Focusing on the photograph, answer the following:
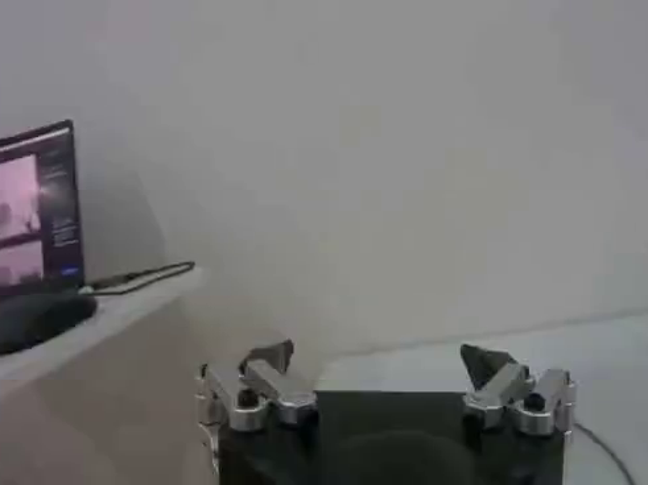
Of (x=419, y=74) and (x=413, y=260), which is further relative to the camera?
(x=413, y=260)

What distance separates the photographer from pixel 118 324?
0.460 m

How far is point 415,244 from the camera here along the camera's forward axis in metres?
0.667

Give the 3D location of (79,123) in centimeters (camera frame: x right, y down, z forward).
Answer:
(-41.9, -20.6, 78.1)

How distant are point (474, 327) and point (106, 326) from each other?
1.650 ft

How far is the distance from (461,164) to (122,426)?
83.2cm

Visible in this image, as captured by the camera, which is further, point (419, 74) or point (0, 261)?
point (0, 261)

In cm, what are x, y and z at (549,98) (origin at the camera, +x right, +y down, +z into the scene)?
(31.1, -19.9, 57.4)

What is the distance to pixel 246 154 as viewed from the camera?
711 mm

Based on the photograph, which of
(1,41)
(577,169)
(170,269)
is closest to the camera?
(577,169)

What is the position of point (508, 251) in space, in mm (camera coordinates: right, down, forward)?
(276, 13, 630)

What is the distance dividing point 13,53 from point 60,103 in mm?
116

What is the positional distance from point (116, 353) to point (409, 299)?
58.2 cm

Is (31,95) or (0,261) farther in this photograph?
(31,95)

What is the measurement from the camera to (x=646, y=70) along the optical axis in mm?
534

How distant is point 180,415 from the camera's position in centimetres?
86.4

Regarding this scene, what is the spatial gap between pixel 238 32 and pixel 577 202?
0.563 meters

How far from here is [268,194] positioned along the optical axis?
28.13 inches

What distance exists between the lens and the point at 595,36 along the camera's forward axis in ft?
1.781

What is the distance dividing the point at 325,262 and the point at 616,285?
0.438 metres

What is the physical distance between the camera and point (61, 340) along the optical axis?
41.5cm

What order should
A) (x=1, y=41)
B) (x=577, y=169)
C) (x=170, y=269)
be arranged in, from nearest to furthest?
(x=577, y=169) → (x=170, y=269) → (x=1, y=41)

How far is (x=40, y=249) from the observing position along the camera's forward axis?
65.8 centimetres
